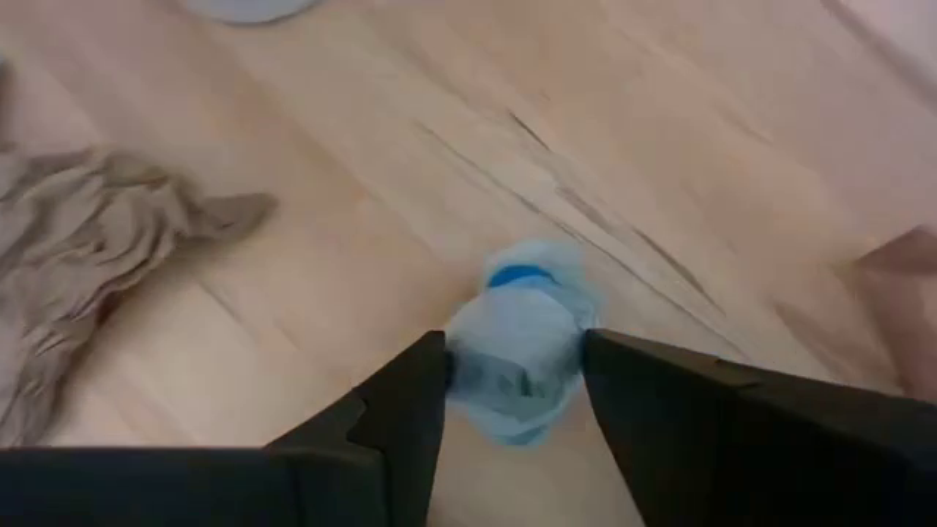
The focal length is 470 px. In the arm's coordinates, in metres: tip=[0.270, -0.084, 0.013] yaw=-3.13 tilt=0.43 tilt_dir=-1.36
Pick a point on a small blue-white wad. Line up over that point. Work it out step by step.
Small blue-white wad: at (505, 395)
Going straight down, the gripper lands at: (516, 347)
Gap right in the image ~ -0.003 m
Gap up in the image ~ -0.010 m
Image right, in the arm's axes = (cos(yaw), sin(yaw)) = (cos(-3.13), sin(-3.13)) = (-1.000, -0.012)
Image up, in the arm's axes = (-sin(yaw), cos(yaw)) = (0.012, -1.000)
Move = gap right * image right + gap up * image up = -0.003 * (-1.000, -0.012) + (-0.010) * (0.012, -1.000) = (0.003, 0.010) m
Goal = tip + move = (0.270, -0.084) + (0.003, 0.010) = (0.273, -0.074) m
Length of the move = sqrt(0.003**2 + 0.010**2) = 0.010 m
Lined up before the move (within 0.02 m)? 0.010 < 0.02, so yes
